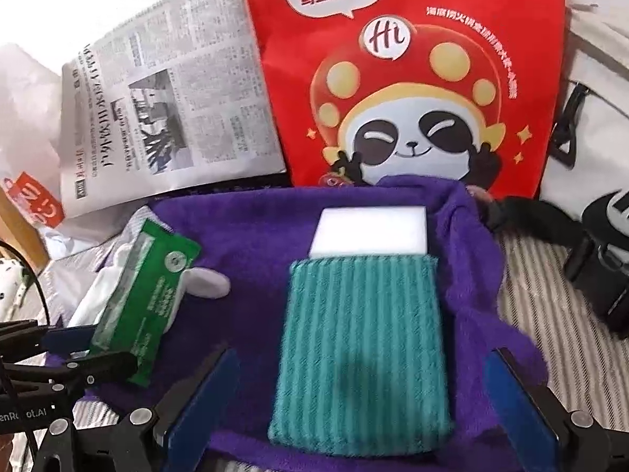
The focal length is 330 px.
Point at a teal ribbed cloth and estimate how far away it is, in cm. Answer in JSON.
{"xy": [361, 378], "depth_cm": 15.0}
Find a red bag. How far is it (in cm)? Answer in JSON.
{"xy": [409, 29], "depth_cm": 18.2}
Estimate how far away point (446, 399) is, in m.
0.138
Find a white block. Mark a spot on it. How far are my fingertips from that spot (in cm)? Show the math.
Where the fingertips would meet: at (364, 348), depth ≈ 12.9 cm
White block: at (344, 230), depth ≈ 23.5 cm
Ahead = object depth - fingertip depth = 23.5 - 12.9 = 10.6 cm
Right of the fingertips ≈ -1.3 cm
Down from the fingertips ≈ -5.7 cm
Straight-line distance = √(ahead² + right² + down²) = √(10.6² + (-1.3)² + (-5.7)²) = 12.1 cm
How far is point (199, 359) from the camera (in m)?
0.208
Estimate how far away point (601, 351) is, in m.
0.175
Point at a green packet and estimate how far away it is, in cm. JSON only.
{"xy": [135, 316], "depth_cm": 20.3}
